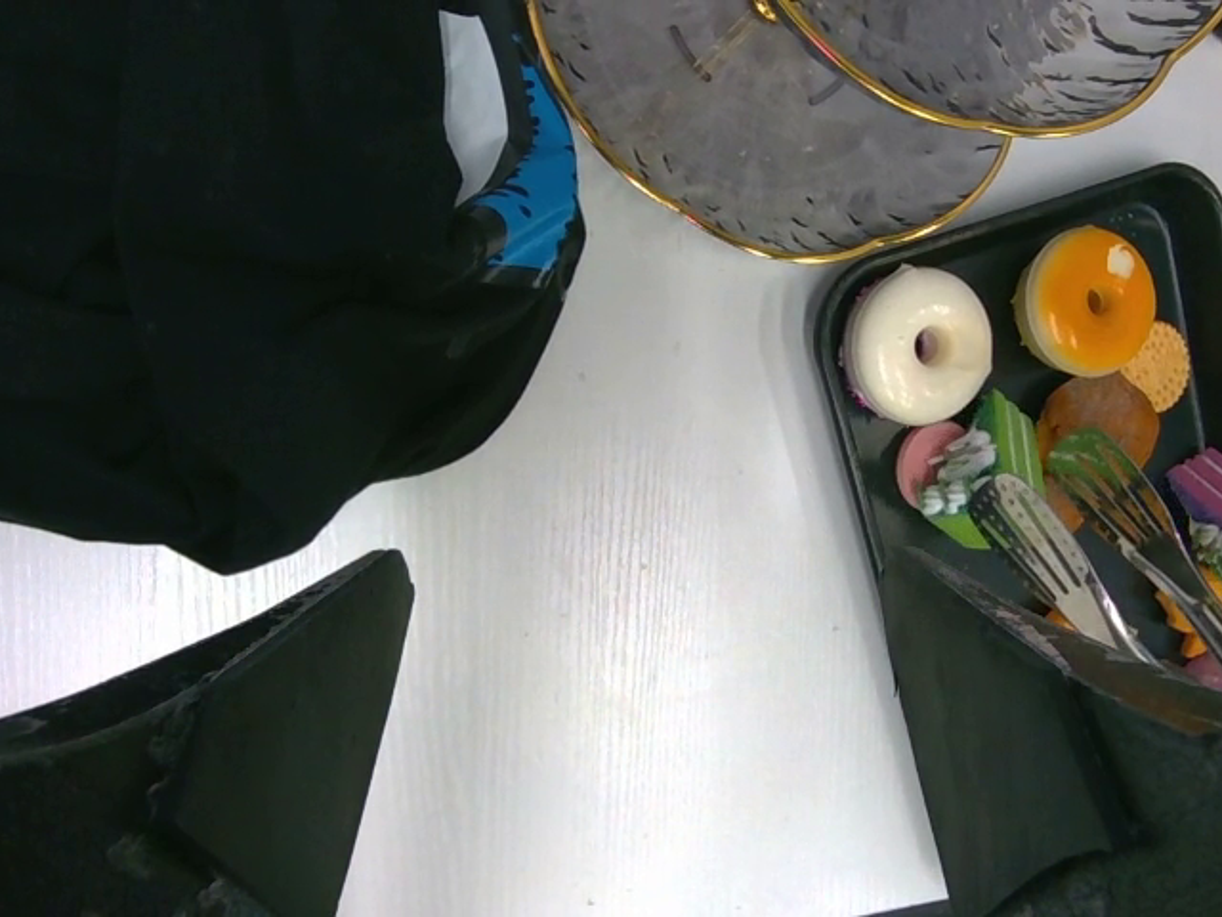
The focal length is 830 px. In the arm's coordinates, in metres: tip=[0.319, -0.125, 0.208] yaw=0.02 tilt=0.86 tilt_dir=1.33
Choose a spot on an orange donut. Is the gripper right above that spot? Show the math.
Orange donut: pixel (1089, 297)
Going straight down, the gripper lands at: (510, 481)
Gap right in the image ≈ 0.273 m
Gap up in the image ≈ 0.081 m
Image right, in the arm's axes = (cos(yaw), sin(yaw)) = (cos(0.02), sin(0.02)) = (1.000, 0.020)
Image up, in the arm's axes = (-sin(yaw), cos(yaw)) = (-0.020, 1.000)
Move = gap right × image right + gap up × image up = 0.273 × (1.000, 0.020) + 0.081 × (-0.020, 1.000) = (0.271, 0.086) m
New position = tip + move = (0.319, -0.125) + (0.271, 0.086) = (0.590, -0.039) m
Length of the move = √(0.271² + 0.086²) = 0.284 m
Lined up (within 0.02 m)? 0.284 ≥ 0.02, so no
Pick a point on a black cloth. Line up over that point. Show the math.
Black cloth: pixel (172, 339)
Going straight down, the gripper lands at: (510, 481)
Gap right in the image ≈ -0.104 m
Gap up in the image ≈ 0.050 m
Image right, in the arm's axes = (cos(yaw), sin(yaw)) = (cos(0.02), sin(0.02)) = (1.000, 0.020)
Image up, in the arm's axes = (-sin(yaw), cos(yaw)) = (-0.020, 1.000)
Move = gap right × image right + gap up × image up = -0.104 × (1.000, 0.020) + 0.050 × (-0.020, 1.000) = (-0.105, 0.048) m
New position = tip + move = (0.319, -0.125) + (-0.105, 0.048) = (0.214, -0.077) m
Length of the move = √((-0.105)² + 0.048²) = 0.115 m
Lined up to begin with (within 0.02 m)? 0.115 ≥ 0.02, so no
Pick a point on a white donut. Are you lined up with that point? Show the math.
White donut: pixel (919, 323)
Going straight down, the gripper lands at: (510, 481)
Gap right in the image ≈ 0.173 m
Gap up in the image ≈ 0.065 m
Image right, in the arm's axes = (cos(yaw), sin(yaw)) = (cos(0.02), sin(0.02)) = (1.000, 0.020)
Image up, in the arm's axes = (-sin(yaw), cos(yaw)) = (-0.020, 1.000)
Move = gap right × image right + gap up × image up = 0.173 × (1.000, 0.020) + 0.065 × (-0.020, 1.000) = (0.172, 0.068) m
New position = tip + move = (0.319, -0.125) + (0.172, 0.068) = (0.491, -0.057) m
Length of the move = √(0.172² + 0.068²) = 0.185 m
Lined up (within 0.02 m)? 0.185 ≥ 0.02, so no
